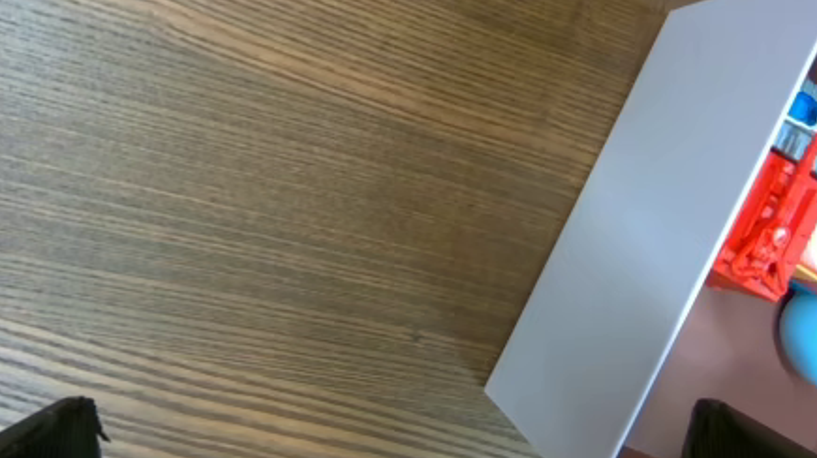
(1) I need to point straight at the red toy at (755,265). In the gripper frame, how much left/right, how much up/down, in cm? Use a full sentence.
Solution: The alignment correction needed for the red toy at (755,265) in the gripper's frame is 12.6 cm right and 3.6 cm down.
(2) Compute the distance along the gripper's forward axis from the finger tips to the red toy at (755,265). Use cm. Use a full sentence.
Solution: The gripper's remaining advance to be level with the red toy at (755,265) is 11.1 cm.
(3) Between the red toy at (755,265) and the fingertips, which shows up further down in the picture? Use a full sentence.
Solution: In the picture, the fingertips appear further down.
